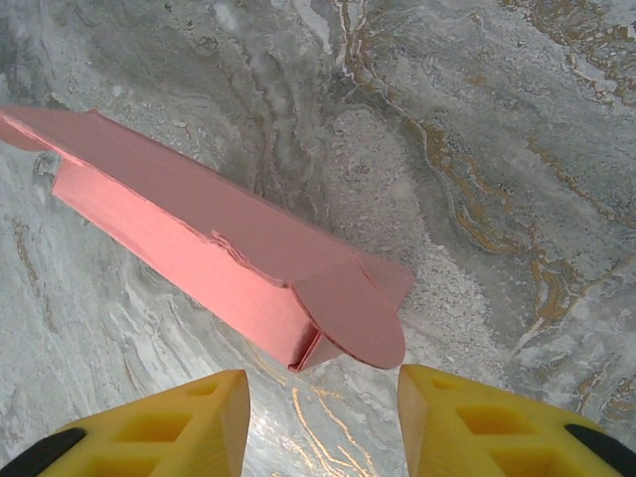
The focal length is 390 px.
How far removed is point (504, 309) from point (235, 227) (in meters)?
0.15

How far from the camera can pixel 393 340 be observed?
109 millimetres

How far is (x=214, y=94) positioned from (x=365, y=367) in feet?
0.72

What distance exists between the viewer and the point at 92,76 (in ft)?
1.13

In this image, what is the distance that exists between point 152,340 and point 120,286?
5.2cm

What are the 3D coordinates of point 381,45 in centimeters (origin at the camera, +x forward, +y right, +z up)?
(24.4, 3.9, 12.2)

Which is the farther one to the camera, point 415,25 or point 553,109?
point 415,25

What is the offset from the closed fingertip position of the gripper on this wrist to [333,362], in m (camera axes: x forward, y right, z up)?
(0.128, 0.007, -0.035)

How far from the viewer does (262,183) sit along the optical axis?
10.21 inches

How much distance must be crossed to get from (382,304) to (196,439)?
68mm

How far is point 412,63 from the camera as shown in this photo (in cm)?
23.4

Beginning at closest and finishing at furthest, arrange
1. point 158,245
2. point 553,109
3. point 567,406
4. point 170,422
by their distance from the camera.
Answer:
point 170,422, point 158,245, point 567,406, point 553,109

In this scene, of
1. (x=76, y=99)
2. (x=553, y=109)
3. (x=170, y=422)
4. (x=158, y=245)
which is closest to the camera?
(x=170, y=422)

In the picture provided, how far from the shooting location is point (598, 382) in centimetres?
17.5

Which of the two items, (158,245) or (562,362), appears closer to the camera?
(158,245)

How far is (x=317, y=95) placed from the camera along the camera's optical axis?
10.02 inches

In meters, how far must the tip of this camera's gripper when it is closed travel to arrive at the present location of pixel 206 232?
0.05

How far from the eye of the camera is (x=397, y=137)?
229mm

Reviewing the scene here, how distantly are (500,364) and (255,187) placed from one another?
0.584ft

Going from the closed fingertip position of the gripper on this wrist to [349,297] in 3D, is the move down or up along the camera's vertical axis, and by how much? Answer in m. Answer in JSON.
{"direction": "up", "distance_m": 0.020}

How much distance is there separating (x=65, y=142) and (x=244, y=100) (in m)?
0.16

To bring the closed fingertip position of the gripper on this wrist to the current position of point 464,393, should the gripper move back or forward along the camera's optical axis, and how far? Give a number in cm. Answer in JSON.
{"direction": "back", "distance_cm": 1.8}

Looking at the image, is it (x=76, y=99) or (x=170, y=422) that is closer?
(x=170, y=422)

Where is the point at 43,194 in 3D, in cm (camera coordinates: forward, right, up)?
(34.3, -24.6, 4.0)

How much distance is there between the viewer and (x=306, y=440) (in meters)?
0.22

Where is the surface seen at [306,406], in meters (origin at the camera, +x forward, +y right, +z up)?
(0.223, -0.007, -0.097)

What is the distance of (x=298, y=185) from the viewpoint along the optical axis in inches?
9.79
